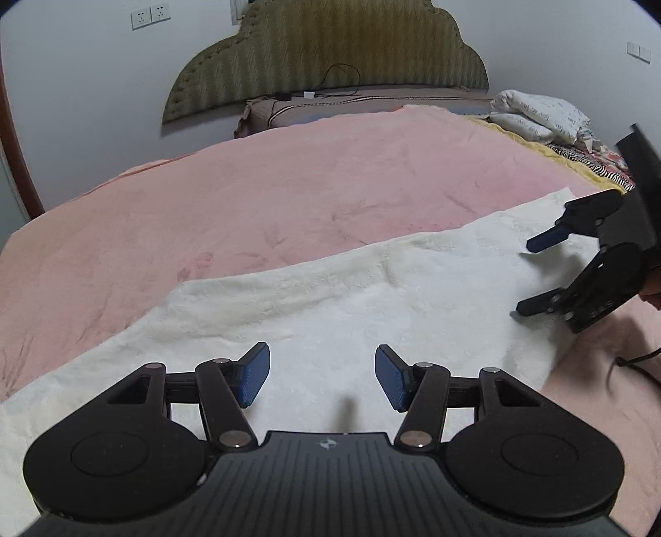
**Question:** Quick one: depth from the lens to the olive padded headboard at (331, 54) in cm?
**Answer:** 121.2

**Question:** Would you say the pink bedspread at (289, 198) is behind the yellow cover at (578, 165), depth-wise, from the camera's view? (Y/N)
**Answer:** N

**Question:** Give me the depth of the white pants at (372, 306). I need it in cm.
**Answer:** 24.8

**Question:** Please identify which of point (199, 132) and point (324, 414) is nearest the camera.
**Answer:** point (324, 414)

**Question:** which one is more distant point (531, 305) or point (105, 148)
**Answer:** point (105, 148)

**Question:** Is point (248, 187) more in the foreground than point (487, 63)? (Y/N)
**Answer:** Y

